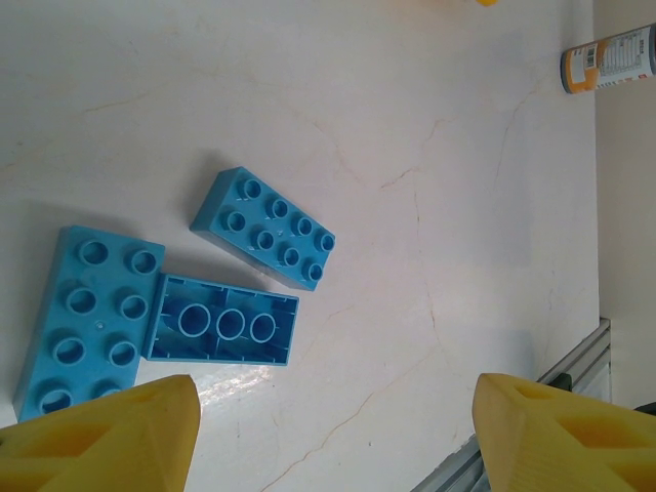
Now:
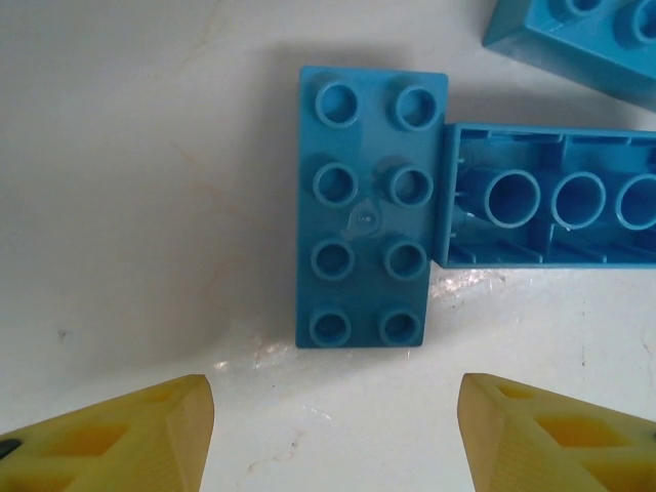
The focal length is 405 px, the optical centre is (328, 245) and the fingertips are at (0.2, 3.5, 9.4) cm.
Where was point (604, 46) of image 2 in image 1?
[246, 246]
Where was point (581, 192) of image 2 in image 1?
[232, 319]
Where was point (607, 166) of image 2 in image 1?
[252, 307]
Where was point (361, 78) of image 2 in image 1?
[111, 240]
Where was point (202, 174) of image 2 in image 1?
out of view
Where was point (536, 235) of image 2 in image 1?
[210, 344]
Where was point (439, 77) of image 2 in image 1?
[159, 246]
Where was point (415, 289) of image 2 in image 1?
[126, 374]
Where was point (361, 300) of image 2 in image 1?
[85, 381]
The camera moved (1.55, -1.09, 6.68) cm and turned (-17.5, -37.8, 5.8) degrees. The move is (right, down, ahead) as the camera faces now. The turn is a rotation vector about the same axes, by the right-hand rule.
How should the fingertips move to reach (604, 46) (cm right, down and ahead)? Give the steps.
Same point in image 1: (246, 246)
Lens distortion: small
With the camera's turn undone = (246, 246) rotated by (17.5, 37.8, -5.8) degrees = (527, 102)
Parallax in x = 527 - 604 = -77 px
Pixels from centre = 527 - 328 = 199 px
Depth = (focal length · move right - pixels from centre · move ahead) / parallax = (405 · 1.55 - 199 · 6.68) / (-77) = (627.75 - 1329.32) / (-77) = -701.57 / (-77) = 9.1 cm
Right of the camera = (x - centre x) · depth / focal length = (604 - 328) · 9.1 / 405 = 6.2 cm
Down from the camera = (y - centre y) · depth / focal length = (46 - 245) · 9.1 / 405 = -4.5 cm
Offset = (right, down, depth) - fingertips = (6.2, -4.5, 9.1) - (0.2, 3.5, 9.4) = (6.0, -8.0, -0.3) cm
Would the fingertips close on that exact spot? no
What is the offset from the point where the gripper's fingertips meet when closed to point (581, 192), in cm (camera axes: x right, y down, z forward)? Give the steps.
Same point in image 1: (232, 319)
Lens distortion: small
With the camera's turn undone = (232, 319) rotated by (17.5, 37.8, -5.8) degrees = (516, 185)
Parallax in x = 516 - 581 = -65 px
Pixels from centre = 516 - 328 = 188 px
Depth = (focal length · move right - pixels from centre · move ahead) / parallax = (405 · 1.55 - 188 · 6.68) / (-65) = (627.75 - 1255.84) / (-65) = -628.09 / (-65) = 9.7 cm
Right of the camera = (x - centre x) · depth / focal length = (581 - 328) · 9.7 / 405 = 6.1 cm
Down from the camera = (y - centre y) · depth / focal length = (192 - 245) · 9.7 / 405 = -1.3 cm
Offset = (right, down, depth) - fingertips = (6.1, -1.3, 9.7) - (0.2, 3.5, 9.4) = (5.9, -4.8, 0.3) cm
Would the fingertips close on that exact spot? no
